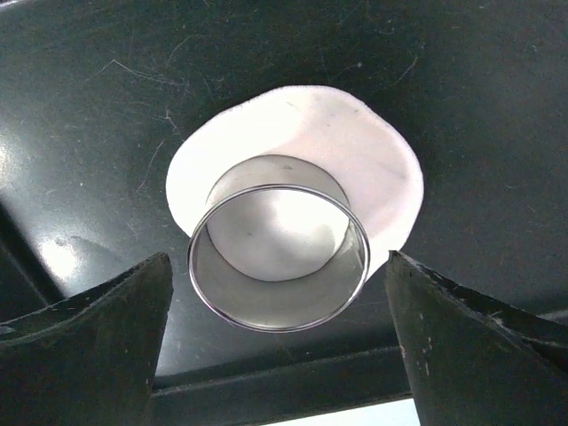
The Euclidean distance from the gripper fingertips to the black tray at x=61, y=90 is 0.106 meters.
